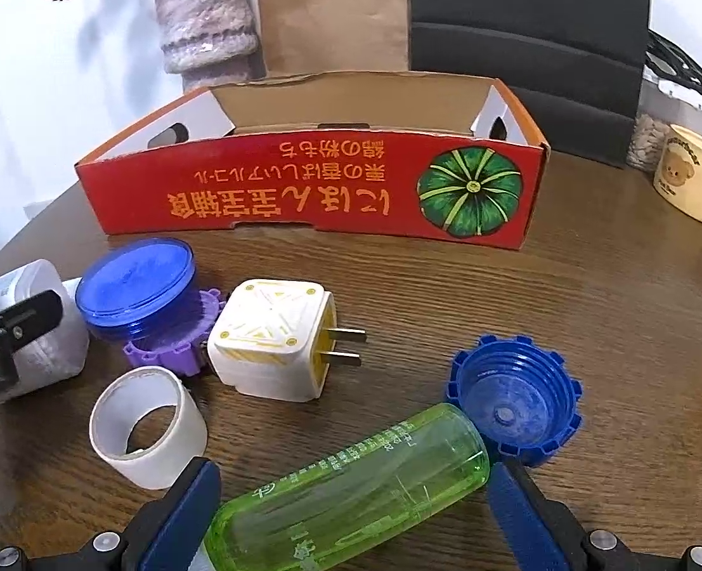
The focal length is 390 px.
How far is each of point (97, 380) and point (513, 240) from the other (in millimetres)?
247

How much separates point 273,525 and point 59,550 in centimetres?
11.0

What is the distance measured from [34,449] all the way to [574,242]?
13.68 inches

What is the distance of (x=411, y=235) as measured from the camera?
0.235 m

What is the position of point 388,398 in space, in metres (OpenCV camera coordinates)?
(0.015, 0.045, 0.153)

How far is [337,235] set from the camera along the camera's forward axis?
244 mm

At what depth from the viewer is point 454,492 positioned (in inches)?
3.90

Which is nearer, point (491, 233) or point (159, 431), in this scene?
point (159, 431)

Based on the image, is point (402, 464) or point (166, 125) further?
point (166, 125)

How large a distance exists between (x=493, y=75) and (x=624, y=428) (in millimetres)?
366

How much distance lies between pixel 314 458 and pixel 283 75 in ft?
1.634

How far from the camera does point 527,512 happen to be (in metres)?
0.072

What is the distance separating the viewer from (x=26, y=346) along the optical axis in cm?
13.4

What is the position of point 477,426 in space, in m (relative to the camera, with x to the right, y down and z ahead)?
(0.043, 0.047, 0.121)

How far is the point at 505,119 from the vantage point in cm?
27.3

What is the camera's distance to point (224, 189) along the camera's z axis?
23.7cm

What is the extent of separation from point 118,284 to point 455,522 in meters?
0.180

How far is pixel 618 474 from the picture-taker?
115 millimetres

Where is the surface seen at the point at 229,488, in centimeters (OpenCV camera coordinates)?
(-4.6, 7.4, 12.5)

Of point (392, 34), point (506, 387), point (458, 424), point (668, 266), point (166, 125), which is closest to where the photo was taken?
point (458, 424)

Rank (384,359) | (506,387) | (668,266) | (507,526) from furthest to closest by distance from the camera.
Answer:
1. (668,266)
2. (384,359)
3. (506,387)
4. (507,526)

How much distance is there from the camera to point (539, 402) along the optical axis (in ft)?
0.430

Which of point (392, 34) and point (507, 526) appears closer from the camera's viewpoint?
point (507, 526)
